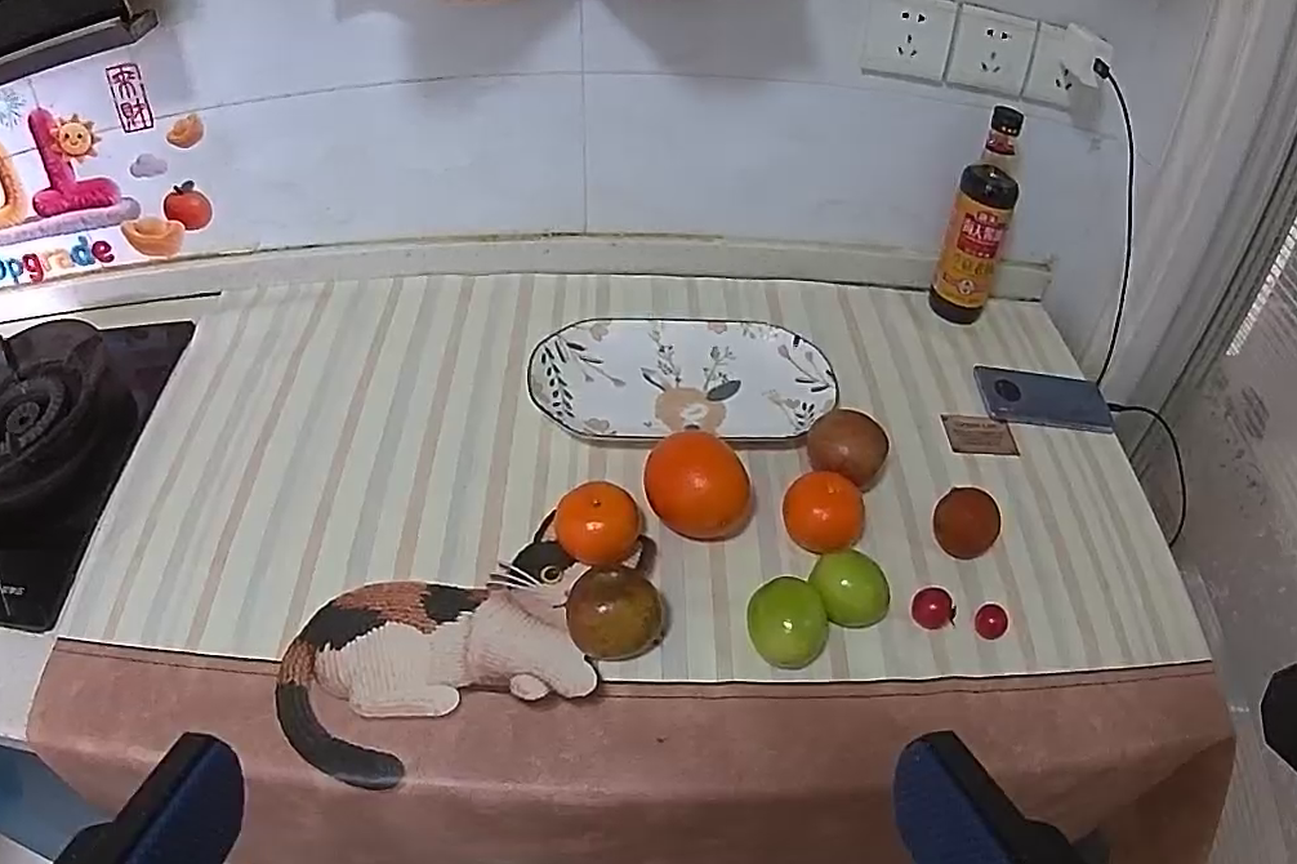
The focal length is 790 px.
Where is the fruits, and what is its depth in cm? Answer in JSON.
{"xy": [698, 482], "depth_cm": 58.2}
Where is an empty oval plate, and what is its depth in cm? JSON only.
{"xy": [562, 391], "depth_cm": 71.2}
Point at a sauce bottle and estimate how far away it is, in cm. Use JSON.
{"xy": [972, 248], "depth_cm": 71.6}
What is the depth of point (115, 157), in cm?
72.1
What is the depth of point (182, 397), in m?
0.742
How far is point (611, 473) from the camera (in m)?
0.663
